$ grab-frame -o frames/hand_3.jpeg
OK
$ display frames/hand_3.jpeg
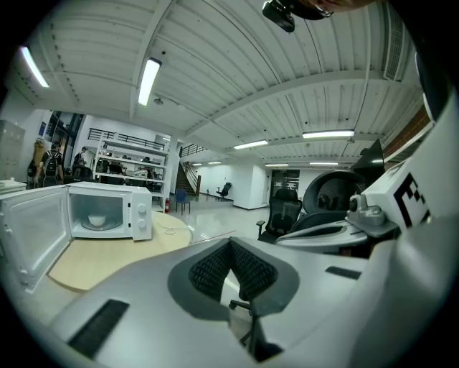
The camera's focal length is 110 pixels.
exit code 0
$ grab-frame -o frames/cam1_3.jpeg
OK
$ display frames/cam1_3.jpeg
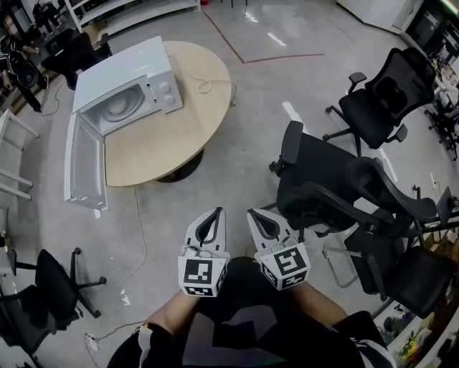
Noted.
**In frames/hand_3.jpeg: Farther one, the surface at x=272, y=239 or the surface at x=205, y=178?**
the surface at x=205, y=178

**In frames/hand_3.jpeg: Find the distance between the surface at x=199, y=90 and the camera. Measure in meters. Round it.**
approx. 1.7 m

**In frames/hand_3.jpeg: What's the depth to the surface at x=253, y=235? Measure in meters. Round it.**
approx. 2.6 m

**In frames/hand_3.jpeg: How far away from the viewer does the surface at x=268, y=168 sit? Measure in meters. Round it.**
approx. 5.6 m

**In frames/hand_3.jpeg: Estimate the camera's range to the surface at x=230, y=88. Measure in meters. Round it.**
approx. 1.7 m

